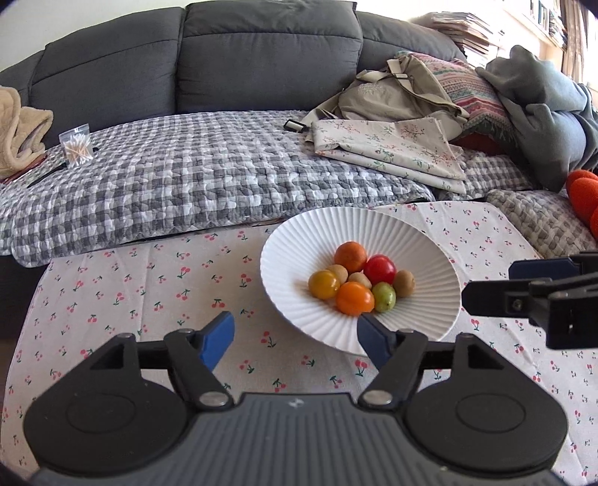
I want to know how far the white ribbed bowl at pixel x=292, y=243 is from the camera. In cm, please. I'd say 31 cm.
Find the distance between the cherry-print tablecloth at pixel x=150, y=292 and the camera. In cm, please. I'd say 29 cm.
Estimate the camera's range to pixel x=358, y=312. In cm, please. Approximately 26 cm.
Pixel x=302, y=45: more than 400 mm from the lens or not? Yes.
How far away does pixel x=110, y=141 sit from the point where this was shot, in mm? 548 mm or so.
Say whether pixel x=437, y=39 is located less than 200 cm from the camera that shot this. Yes.
